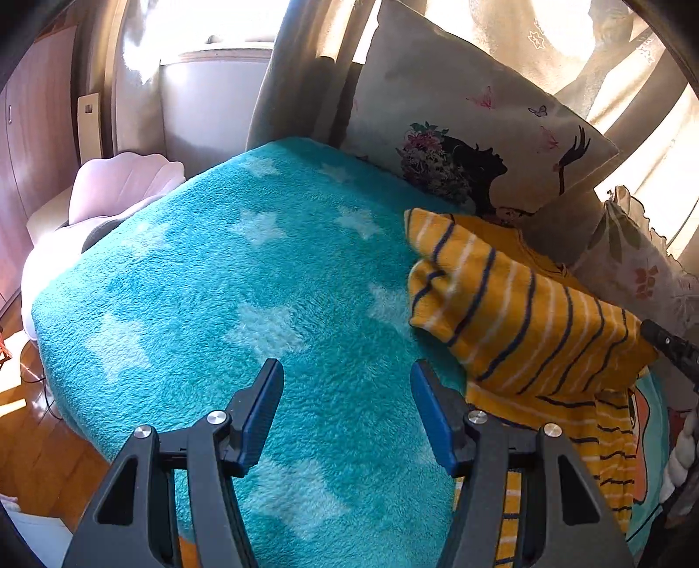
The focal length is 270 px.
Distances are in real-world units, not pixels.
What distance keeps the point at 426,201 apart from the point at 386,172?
8.6cm

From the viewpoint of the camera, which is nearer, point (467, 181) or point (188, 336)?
point (188, 336)

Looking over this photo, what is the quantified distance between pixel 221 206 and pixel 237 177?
52mm

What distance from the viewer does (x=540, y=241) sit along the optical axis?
422 mm

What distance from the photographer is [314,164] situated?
13.89 inches

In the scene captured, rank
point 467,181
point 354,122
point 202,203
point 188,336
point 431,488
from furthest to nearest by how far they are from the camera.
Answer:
point 354,122 → point 467,181 → point 202,203 → point 188,336 → point 431,488

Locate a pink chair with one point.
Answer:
(122, 184)

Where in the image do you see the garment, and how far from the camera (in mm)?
[516,315], 162 mm

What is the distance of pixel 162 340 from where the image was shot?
0.149 metres

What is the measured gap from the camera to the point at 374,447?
0.147 metres

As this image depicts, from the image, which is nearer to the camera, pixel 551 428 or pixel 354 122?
pixel 551 428

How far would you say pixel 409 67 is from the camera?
0.782ft

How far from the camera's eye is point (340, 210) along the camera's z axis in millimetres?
293

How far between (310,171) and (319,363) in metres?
0.268

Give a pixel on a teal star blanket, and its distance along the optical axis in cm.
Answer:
(245, 279), 20.1 cm

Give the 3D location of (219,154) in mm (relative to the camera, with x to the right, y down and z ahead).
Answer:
(-365, -400, 634)

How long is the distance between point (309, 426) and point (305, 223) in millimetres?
193

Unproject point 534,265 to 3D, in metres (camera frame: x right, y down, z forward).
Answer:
(0.296, -0.044, 0.349)

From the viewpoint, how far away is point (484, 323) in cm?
17.4

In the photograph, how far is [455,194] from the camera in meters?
0.366
